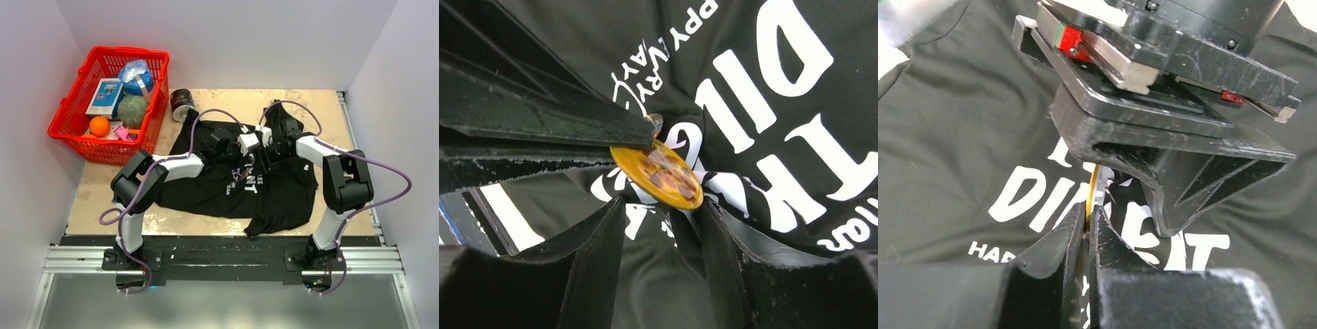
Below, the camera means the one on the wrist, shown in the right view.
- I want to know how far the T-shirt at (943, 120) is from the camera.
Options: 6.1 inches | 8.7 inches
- 8.7 inches
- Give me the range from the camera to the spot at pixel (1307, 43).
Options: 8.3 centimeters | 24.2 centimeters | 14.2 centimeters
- 24.2 centimeters
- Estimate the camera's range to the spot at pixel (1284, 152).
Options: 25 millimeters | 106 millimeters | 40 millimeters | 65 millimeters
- 106 millimeters
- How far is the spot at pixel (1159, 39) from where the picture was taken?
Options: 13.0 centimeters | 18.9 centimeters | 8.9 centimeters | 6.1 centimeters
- 6.1 centimeters
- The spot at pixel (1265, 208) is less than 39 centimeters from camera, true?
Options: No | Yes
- Yes
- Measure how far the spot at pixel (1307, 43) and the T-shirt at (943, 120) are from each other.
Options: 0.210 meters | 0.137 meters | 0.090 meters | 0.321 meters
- 0.321 meters
